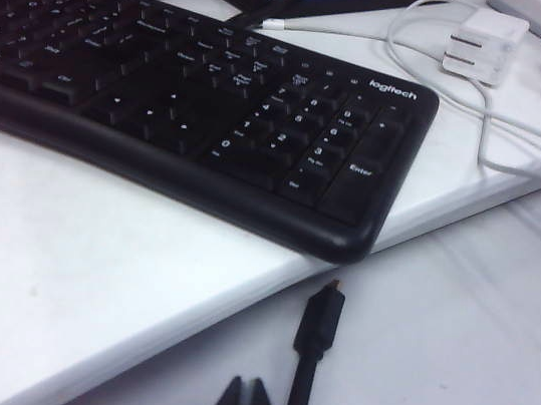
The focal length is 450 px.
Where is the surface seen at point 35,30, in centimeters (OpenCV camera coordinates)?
(-12.9, -9.5, 25.9)

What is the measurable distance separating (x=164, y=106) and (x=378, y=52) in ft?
0.649

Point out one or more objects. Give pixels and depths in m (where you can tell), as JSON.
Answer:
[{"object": "black gold-tipped plug", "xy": [323, 313], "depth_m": 0.191}, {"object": "cable", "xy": [390, 38]}]

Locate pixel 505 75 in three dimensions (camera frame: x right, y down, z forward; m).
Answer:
(0.169, -0.092, 0.323)

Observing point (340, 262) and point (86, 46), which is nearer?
point (340, 262)

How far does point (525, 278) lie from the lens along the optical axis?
0.231 meters

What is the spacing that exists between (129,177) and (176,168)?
0.026 m

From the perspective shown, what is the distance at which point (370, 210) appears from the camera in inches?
7.41

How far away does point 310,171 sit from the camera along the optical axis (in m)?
0.199

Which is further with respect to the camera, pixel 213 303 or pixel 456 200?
pixel 456 200

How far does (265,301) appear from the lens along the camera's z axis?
205mm

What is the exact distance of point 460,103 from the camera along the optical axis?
0.967 ft

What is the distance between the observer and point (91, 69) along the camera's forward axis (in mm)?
236

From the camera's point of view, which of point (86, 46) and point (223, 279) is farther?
point (86, 46)

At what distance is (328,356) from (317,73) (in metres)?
0.156

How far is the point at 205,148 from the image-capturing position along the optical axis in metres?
0.203

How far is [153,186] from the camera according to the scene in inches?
8.02

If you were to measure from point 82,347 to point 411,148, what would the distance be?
0.168 metres
